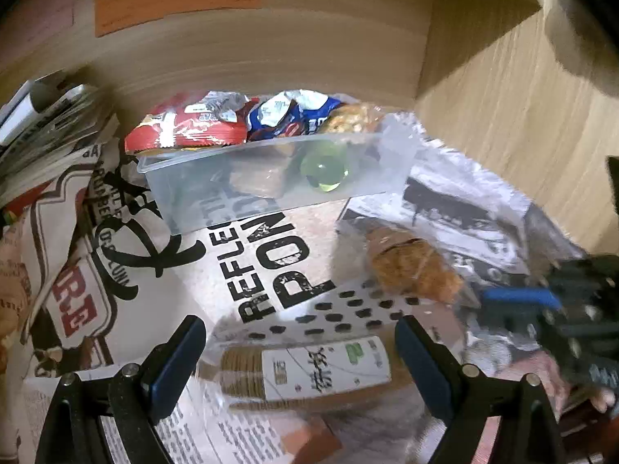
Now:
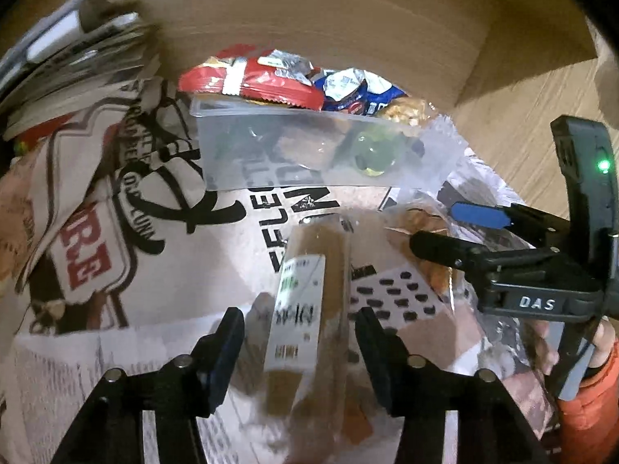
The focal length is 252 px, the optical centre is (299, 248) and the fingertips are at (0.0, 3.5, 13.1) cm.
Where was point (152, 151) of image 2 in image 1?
[122, 206]
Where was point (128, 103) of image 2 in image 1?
[92, 167]
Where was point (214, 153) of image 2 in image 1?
[171, 200]
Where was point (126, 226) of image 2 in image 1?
[106, 277]
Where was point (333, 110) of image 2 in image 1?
[270, 137]
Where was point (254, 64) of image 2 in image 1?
[181, 114]
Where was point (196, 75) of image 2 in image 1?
[136, 135]
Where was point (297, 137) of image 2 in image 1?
[245, 170]
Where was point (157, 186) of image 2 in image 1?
[128, 238]
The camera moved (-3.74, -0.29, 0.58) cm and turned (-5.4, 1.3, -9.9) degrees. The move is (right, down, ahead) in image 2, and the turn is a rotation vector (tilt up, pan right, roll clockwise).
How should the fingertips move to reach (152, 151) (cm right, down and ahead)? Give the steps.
Same point in image 1: (122, 206)
Lens distortion: too large to triangulate
Estimated depth ~ 19.3 cm
Right of the camera ~ -13.8 cm
Down from the camera ~ -9.0 cm
Offset = (right, down, depth) - fingertips = (-13.8, -9.0, 19.3) - (0.0, 3.5, 13.1) = (-13.8, -12.5, 6.2) cm
Between the fingers? no
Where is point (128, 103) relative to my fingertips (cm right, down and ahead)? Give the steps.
Same point in image 1: (92, 167)
Lens distortion: too large to triangulate
Estimated depth ~ 13.7 cm
Right of the camera ~ -13.3 cm
Down from the camera ~ -11.3 cm
Offset = (right, down, depth) - fingertips = (-13.3, -11.3, 13.7) - (0.0, 3.5, 13.1) = (-13.3, -14.8, 0.6) cm
Between the fingers? no
